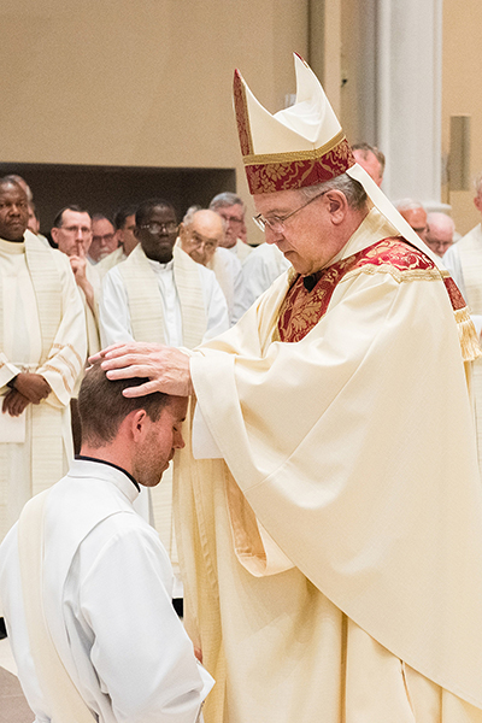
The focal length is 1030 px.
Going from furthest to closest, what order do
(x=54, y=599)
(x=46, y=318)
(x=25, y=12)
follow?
(x=25, y=12), (x=46, y=318), (x=54, y=599)

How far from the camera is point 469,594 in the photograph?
107 inches

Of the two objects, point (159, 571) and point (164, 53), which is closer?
point (159, 571)

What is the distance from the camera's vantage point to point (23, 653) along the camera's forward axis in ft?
7.53

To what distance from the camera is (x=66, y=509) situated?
223 centimetres

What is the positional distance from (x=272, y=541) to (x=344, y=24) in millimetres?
10512

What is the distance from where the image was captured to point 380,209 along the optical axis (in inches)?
115

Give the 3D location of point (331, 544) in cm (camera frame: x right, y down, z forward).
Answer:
(23, 47, 265)

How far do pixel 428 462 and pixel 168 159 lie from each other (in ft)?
35.0

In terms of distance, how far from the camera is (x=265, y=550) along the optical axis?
109 inches

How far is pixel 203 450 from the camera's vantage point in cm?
270

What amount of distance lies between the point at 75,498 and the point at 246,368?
67 centimetres

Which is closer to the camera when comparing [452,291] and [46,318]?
[452,291]

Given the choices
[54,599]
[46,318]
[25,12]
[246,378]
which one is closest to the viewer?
[54,599]

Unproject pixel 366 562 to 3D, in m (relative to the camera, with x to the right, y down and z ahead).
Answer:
(0.32, 0.52, 2.65)

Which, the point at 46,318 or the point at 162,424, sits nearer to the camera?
the point at 162,424

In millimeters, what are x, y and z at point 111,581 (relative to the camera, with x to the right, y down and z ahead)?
(-262, 446, 2084)

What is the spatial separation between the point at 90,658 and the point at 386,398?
1.01 meters

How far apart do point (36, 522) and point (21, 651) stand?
30 centimetres

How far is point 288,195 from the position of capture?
2912 mm

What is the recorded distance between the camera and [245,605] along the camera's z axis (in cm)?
275

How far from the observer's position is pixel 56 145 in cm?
1238

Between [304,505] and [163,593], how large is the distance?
2.01 feet
